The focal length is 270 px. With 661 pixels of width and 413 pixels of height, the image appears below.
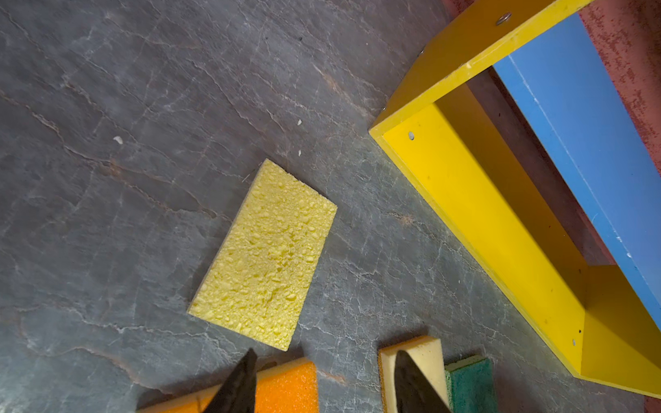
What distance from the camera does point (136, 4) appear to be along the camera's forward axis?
209 mm

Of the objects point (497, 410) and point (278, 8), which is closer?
point (278, 8)

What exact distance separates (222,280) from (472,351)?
0.310 meters

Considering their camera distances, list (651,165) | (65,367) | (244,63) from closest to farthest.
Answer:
1. (65,367)
2. (244,63)
3. (651,165)

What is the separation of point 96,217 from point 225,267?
8.5 centimetres

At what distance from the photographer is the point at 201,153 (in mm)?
213

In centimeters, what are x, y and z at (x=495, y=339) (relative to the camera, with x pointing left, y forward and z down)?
(-21.7, 36.2, 16.4)

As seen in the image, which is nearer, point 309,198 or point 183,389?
point 183,389

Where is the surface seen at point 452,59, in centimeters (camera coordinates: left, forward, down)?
(-10.7, 24.7, -12.1)

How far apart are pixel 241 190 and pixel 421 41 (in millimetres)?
340

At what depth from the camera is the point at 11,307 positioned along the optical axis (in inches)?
5.71

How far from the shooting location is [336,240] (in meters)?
0.263

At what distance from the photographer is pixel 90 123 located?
0.179 meters

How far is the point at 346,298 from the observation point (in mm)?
257

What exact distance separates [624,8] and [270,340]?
587mm

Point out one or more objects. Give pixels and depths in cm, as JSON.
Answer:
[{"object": "grey slate-look worktop", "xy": [106, 138], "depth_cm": 18.2}, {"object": "yellow coarse-pored rectangular sponge", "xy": [265, 255], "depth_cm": 20.7}, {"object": "orange fine-foam rectangular sponge", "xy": [289, 404], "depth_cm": 19.3}]

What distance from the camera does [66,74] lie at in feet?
0.582

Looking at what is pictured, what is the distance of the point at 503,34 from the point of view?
0.629ft
